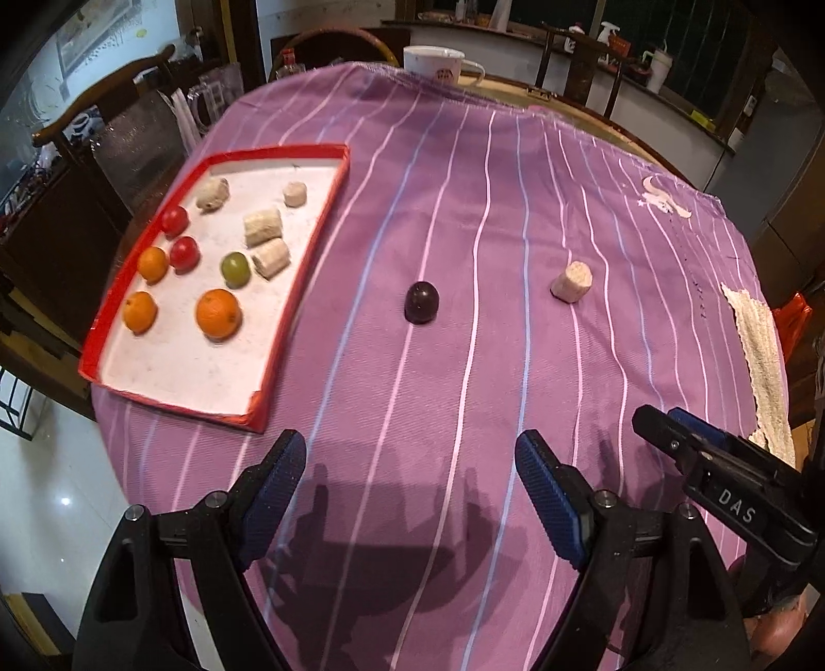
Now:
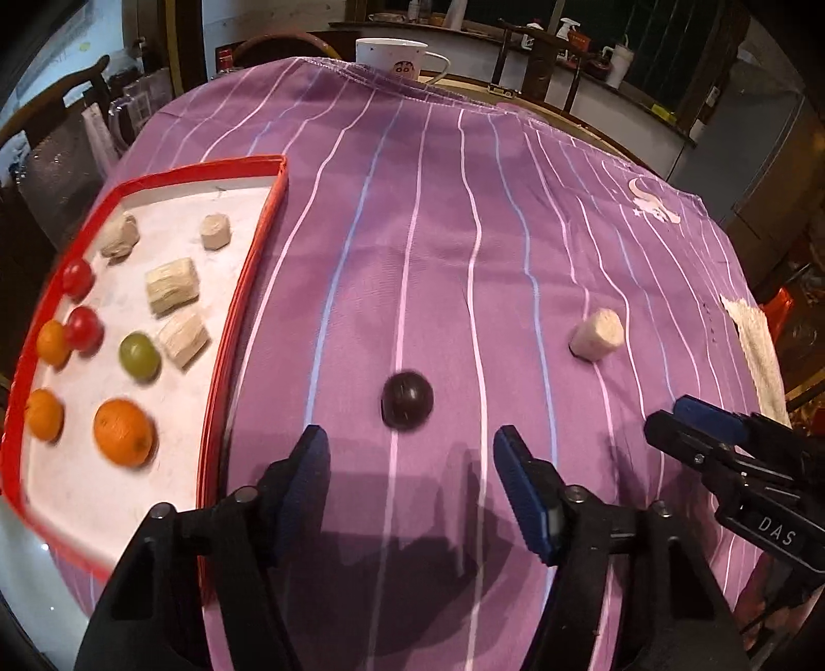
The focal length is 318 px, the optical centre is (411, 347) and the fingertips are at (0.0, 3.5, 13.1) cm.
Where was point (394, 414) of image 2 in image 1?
[411, 306]
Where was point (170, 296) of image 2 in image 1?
[262, 232]
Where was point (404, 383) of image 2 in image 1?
[420, 287]
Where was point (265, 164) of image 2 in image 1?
[332, 149]
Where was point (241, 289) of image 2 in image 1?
[316, 232]
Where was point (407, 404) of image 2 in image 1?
[420, 300]
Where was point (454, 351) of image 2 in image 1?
[459, 280]
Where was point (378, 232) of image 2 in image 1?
[414, 202]
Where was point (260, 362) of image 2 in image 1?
[325, 277]
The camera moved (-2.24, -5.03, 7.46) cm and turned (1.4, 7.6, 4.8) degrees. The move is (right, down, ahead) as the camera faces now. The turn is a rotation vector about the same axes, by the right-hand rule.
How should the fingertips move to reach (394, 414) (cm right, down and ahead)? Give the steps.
In image 1: (411, 306)
Lens distortion: small
Without the rotation = (411, 306) rotated by (-1.4, -7.6, -4.8) degrees = (366, 315)
Disparity in y = 315 - 414 = -99 px
Pixels from centre = 315 - 347 = -32 px
Depth = (focal length * move down - pixels from centre * move ahead) / disparity = (318 * (-5.03) - (-32) * 7.46) / (-99) = (-1599.54 - (-238.72)) / (-99) = -1360.82 / (-99) = 13.7 cm
Right of the camera = (x - centre x) * depth / focal length = (394 - 411) * 13.7 / 318 = -0.7 cm
Down from the camera = (y - centre y) * depth / focal length = (414 - 347) * 13.7 / 318 = 2.9 cm
From the fingertips = (right, down, depth) - fingertips = (-0.7, 2.9, 13.7) - (0.0, 3.5, 13.1) = (-0.7, -0.6, 0.6) cm
Between the fingers? maybe
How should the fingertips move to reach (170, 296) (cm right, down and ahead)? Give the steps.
In image 1: (262, 232)
Lens distortion: too large to triangulate
Estimated depth ≈ 14.9 cm
Right of the camera ≈ -14.5 cm
Down from the camera ≈ -3.1 cm
From the fingertips = (right, down, depth) - fingertips = (-14.5, -3.1, 14.9) - (0.0, 3.5, 13.1) = (-14.5, -6.6, 1.8) cm
Between the fingers? no
